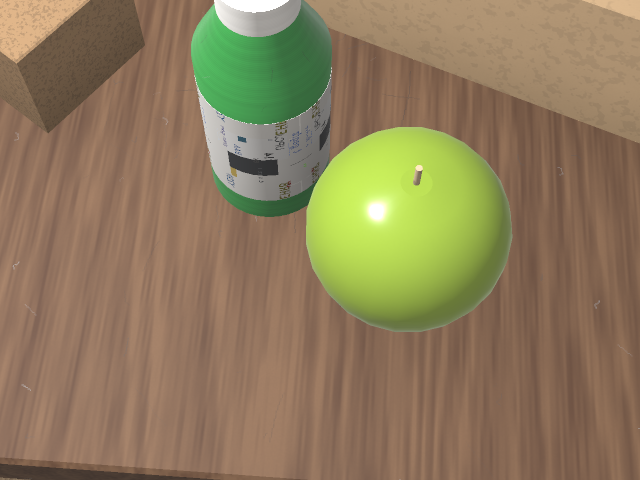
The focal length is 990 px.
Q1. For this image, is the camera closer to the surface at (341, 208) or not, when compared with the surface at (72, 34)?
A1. Yes.

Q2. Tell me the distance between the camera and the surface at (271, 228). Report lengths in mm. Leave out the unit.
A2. 429

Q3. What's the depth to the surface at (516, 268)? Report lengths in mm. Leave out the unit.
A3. 421

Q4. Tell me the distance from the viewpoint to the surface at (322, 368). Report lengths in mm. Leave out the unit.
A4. 401

